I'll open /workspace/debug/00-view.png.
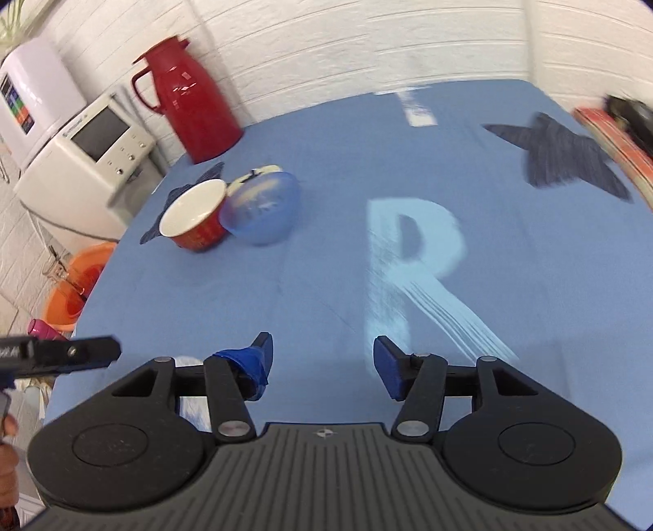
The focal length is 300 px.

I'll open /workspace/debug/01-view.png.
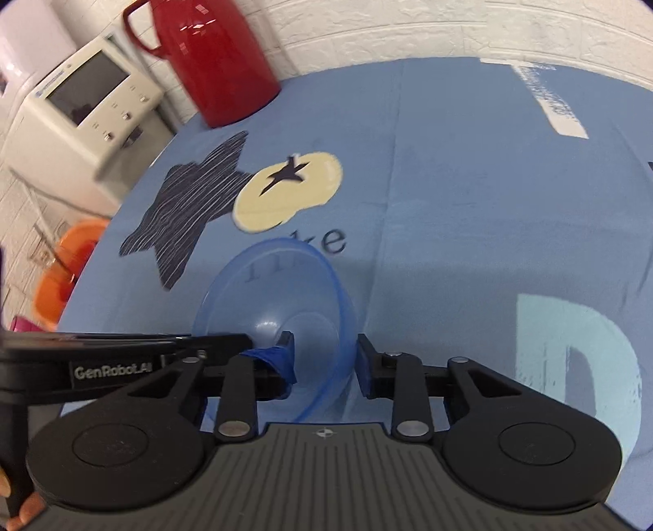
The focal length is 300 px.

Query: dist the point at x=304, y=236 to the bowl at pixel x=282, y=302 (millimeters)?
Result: 77 millimetres.
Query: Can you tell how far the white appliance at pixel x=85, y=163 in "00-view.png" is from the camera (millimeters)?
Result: 496 millimetres.
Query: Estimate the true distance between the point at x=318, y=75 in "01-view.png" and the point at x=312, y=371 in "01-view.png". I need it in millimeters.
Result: 449 millimetres.
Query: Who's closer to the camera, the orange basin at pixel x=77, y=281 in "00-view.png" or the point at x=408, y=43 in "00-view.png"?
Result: The point at x=408, y=43 in "00-view.png".
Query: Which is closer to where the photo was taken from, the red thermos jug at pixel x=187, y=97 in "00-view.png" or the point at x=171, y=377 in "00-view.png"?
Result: The point at x=171, y=377 in "00-view.png".
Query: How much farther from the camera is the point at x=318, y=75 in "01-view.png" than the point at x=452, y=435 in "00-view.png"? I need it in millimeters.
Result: 368 millimetres.
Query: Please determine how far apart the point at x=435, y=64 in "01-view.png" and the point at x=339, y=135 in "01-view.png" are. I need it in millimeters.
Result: 208 millimetres.
